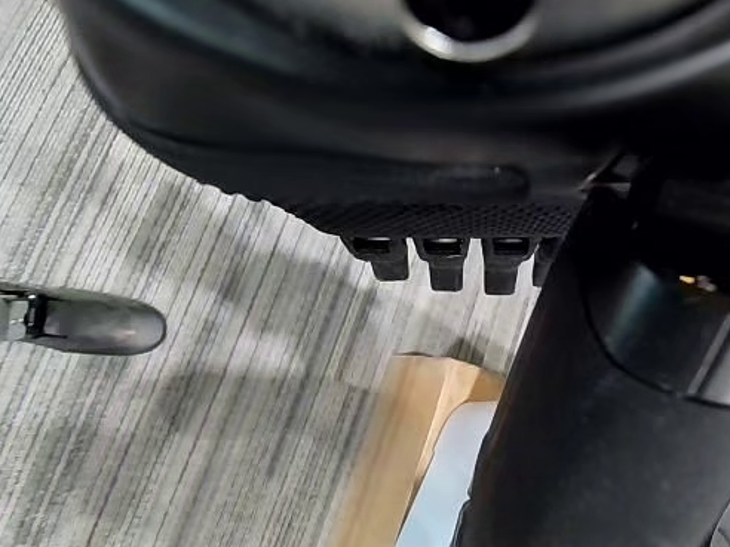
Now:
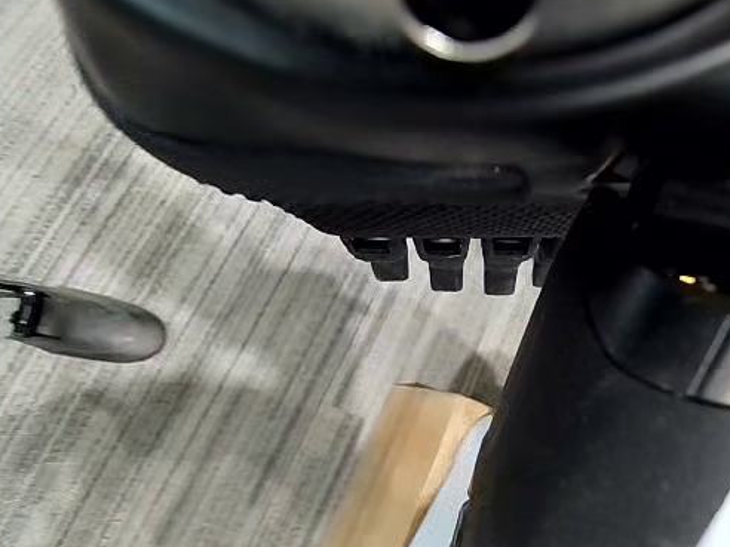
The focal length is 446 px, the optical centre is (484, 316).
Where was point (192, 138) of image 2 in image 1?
on the gripper
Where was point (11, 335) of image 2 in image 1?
[23, 337]
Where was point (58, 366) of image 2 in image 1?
[71, 364]
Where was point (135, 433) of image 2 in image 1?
[151, 419]
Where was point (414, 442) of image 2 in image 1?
[415, 407]
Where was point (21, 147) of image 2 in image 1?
[4, 158]
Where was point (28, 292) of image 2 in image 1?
[31, 296]
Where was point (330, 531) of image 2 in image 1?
[346, 496]
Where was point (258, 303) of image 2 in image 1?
[251, 287]
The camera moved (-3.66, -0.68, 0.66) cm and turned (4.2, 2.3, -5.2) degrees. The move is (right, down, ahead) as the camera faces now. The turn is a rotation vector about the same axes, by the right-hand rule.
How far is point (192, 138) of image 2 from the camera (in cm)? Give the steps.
Match in image 1: it moves with the camera, so can't triangulate
Depth ≈ 6.3 cm
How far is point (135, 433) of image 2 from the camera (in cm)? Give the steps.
Match in image 1: (151, 419)
Lens distortion: small
Without the rotation = (151, 419) rotated by (-4.2, -2.3, 5.2) degrees = (106, 425)
Shift in x = 106 − 135 = -29 px
Pixels from centre = 106 − 484 = -378 px
Depth = (focal length × move right − pixels from centre × move ahead) ÷ shift = (446 × (-3.66) − (-378) × 0.66) ÷ (-29) = (-1632.36 − (-249.48)) ÷ (-29) = -1382.88 ÷ (-29) = 47.7 cm
